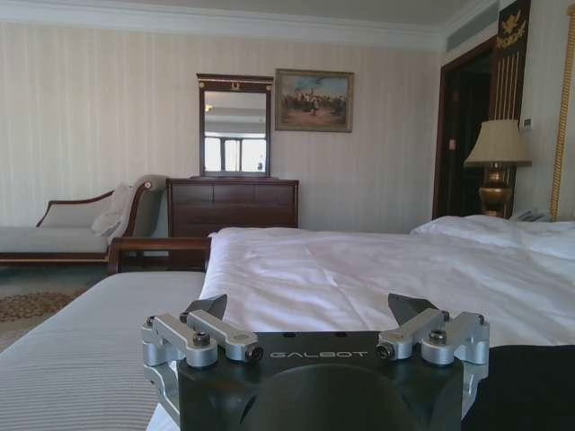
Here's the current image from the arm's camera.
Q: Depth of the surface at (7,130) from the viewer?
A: 330.5 cm.
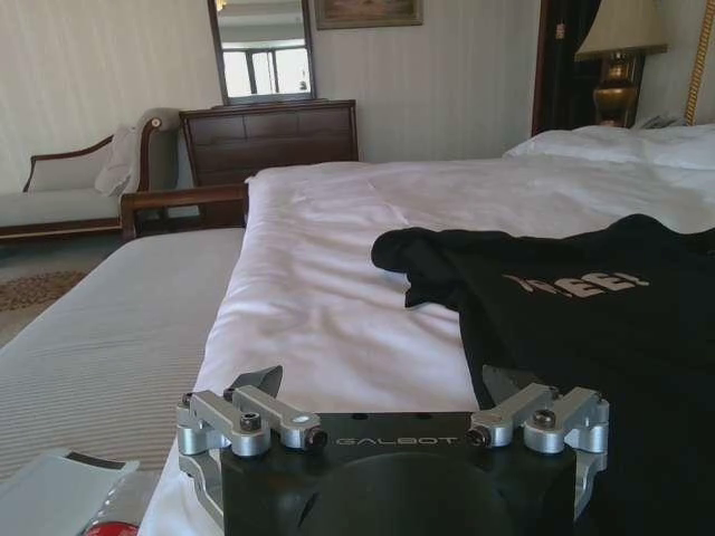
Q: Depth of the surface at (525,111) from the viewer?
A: 365.0 cm.
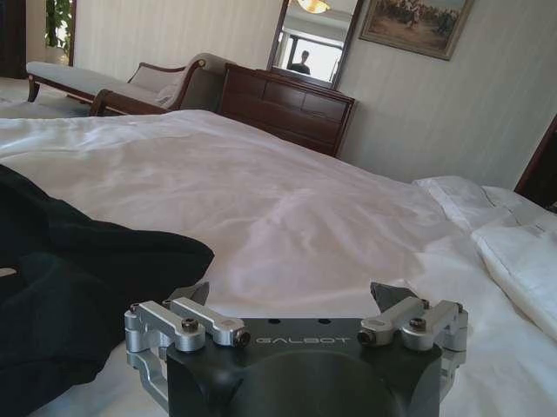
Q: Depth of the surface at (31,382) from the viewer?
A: 23.2 cm.
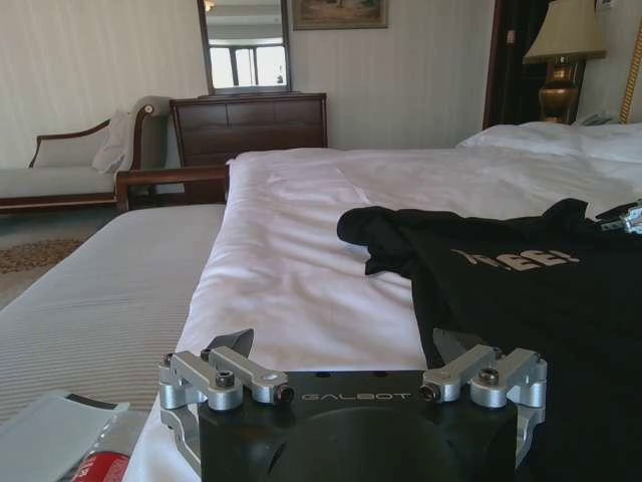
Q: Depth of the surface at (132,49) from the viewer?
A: 314.4 cm.
